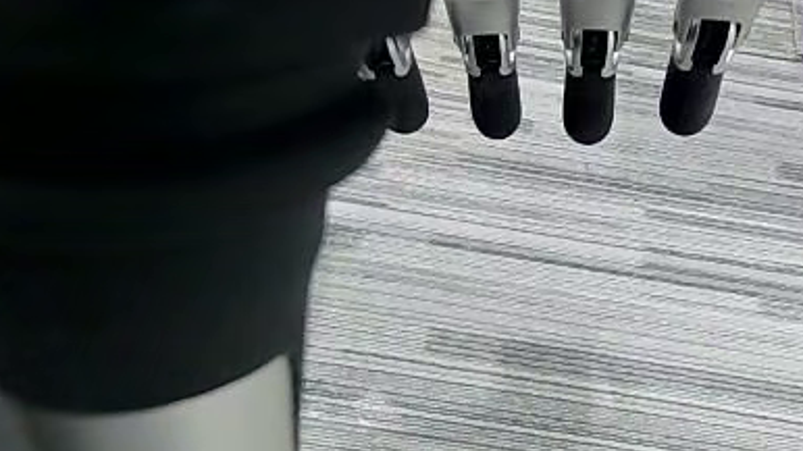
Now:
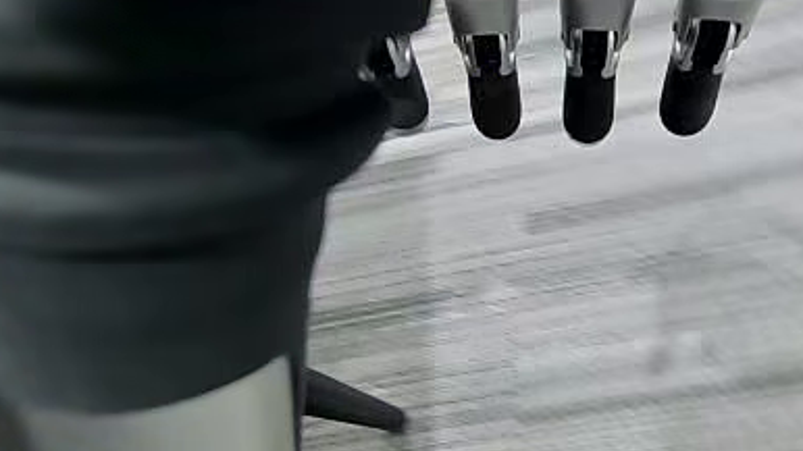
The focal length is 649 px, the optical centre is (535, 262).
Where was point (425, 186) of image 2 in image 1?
[342, 261]
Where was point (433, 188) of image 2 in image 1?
[349, 266]
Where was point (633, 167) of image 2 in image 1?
[547, 314]
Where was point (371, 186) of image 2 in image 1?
hidden
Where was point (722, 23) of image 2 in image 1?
on the gripper
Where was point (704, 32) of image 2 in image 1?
on the gripper
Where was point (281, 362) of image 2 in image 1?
on the gripper
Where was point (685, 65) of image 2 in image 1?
on the gripper
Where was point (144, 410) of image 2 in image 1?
on the gripper
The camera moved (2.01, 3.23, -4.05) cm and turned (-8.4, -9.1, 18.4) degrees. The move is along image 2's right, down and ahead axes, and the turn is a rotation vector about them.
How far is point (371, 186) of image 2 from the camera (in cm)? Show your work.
Same point in image 1: hidden, so can't triangulate
Estimated depth ≈ 77.2 cm
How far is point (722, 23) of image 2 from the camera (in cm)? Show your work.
Same point in image 1: it moves with the camera, so can't triangulate
Estimated depth ≈ 15.1 cm
